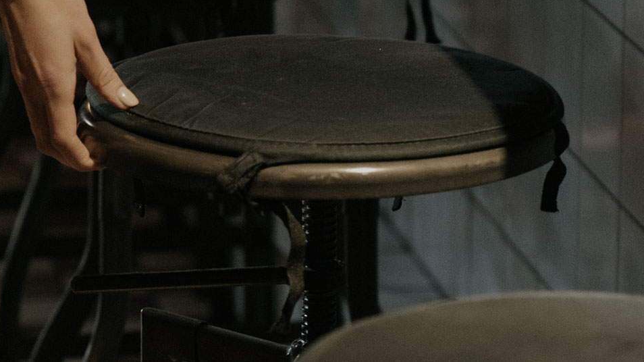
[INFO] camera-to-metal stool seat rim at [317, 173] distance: 1.43 metres.
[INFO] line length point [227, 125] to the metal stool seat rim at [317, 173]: 0.08 metres.
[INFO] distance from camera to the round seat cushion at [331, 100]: 1.51 metres.
